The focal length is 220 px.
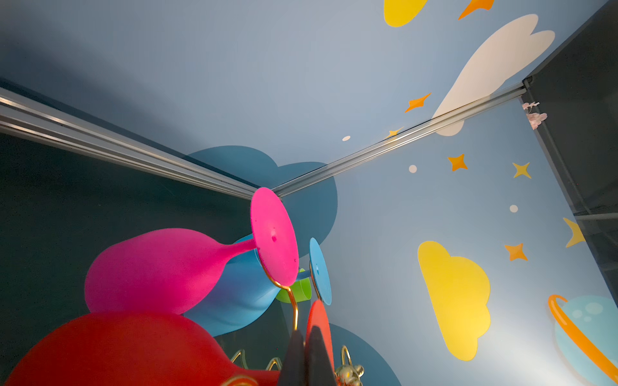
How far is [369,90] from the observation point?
0.452m

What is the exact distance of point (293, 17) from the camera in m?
0.263

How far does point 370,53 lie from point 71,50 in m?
0.384

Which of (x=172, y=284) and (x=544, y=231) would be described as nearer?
(x=172, y=284)

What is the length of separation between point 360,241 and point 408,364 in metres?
0.405

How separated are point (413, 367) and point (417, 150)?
677 mm

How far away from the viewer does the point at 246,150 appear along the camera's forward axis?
1.735 ft

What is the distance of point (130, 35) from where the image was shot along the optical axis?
0.755 ft

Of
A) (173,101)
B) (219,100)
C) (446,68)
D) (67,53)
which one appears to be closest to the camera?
(67,53)

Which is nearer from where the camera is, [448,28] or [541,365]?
[448,28]

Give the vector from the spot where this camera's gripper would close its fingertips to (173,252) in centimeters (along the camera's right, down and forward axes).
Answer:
(-10.9, -2.1, 8.8)

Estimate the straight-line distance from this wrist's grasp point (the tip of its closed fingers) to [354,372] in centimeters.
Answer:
10.6

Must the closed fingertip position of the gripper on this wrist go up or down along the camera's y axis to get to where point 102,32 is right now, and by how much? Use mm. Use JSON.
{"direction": "up", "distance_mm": 224}

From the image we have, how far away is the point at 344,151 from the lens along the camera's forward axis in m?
0.737

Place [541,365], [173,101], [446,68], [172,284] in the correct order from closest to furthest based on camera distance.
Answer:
1. [172,284]
2. [173,101]
3. [446,68]
4. [541,365]

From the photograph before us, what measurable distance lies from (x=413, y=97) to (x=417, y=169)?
0.270m

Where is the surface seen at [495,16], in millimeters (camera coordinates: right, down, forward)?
(317, -308, 363)

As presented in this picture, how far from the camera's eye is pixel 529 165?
0.657 meters

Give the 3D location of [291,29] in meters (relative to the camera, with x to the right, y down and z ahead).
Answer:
(-0.016, -0.221, 0.277)

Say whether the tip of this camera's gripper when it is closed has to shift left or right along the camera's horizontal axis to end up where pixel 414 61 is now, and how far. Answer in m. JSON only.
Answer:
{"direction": "right", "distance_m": 0.207}

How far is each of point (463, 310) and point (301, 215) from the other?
24.00 inches

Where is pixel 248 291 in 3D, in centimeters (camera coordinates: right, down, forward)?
(-6.4, 8.4, 25.2)

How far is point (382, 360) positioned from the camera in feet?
2.445

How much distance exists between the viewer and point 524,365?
0.637 m

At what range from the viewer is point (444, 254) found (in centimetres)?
70.8

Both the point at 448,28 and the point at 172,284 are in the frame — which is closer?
the point at 172,284

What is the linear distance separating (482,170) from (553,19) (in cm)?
36.2
